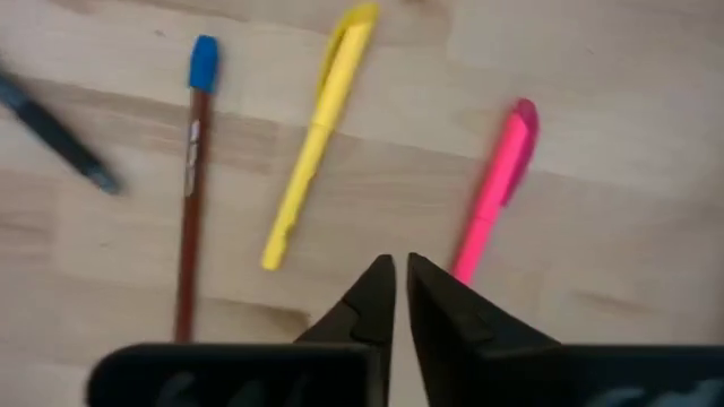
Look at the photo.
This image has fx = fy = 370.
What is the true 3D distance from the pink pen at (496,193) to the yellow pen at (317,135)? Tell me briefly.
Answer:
approx 95 mm
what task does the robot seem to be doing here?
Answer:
It looks like the gripper is being positioned to pick up one of the writing tools on the table.
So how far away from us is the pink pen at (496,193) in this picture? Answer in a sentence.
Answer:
It's 186 mm away.
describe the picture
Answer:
A black gripper is over a light wood surface with a dark pen, a brown pencil with a blue end, a yellow pen and a pink pen spread out on it.
